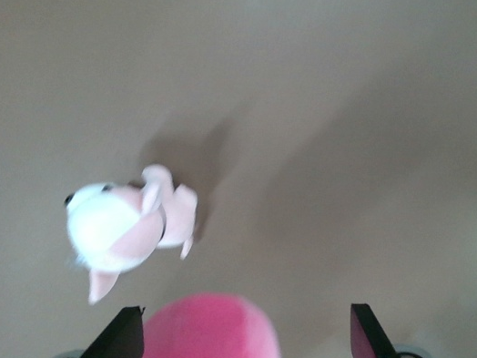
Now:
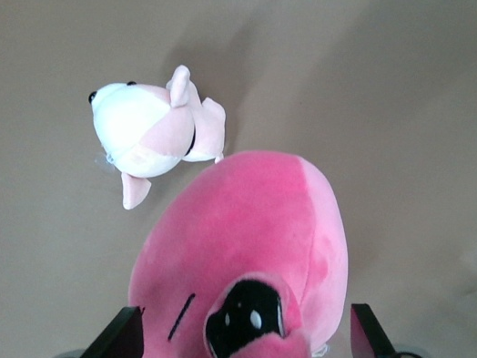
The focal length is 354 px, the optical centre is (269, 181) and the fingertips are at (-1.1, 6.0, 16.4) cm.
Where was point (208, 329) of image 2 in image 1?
out of view
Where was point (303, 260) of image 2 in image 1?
out of view
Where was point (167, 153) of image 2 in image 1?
[135, 256]
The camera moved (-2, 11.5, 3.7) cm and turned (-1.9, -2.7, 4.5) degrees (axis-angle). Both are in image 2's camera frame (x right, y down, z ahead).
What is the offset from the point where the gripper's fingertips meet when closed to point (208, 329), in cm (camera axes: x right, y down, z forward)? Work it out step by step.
In image 1: out of view, so can't triangulate
Depth: about 14.9 cm
Right of the camera = (x - centre x) * depth / focal length = (208 - 269) * 14.9 / 354 = -2.6 cm
Down from the camera = (y - centre y) * depth / focal length = (329 - 181) * 14.9 / 354 = 6.2 cm
Offset = (right, down, depth) - fingertips = (-2.6, 6.2, 14.9) - (-1.1, 6.0, 16.4) = (-1.5, 0.2, -1.5) cm
Between the fingers? yes
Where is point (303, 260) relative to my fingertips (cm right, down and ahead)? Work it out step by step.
In image 1: out of view, so can't triangulate
Depth: about 17.4 cm
Right of the camera = (x - centre x) * depth / focal length = (303 - 269) * 17.4 / 354 = 1.7 cm
Down from the camera = (y - centre y) * depth / focal length = (260 - 181) * 17.4 / 354 = 3.9 cm
Offset = (right, down, depth) - fingertips = (1.7, 3.9, 17.4) - (-1.1, 6.0, 16.4) = (2.8, -2.1, 1.0) cm
Between the fingers? no
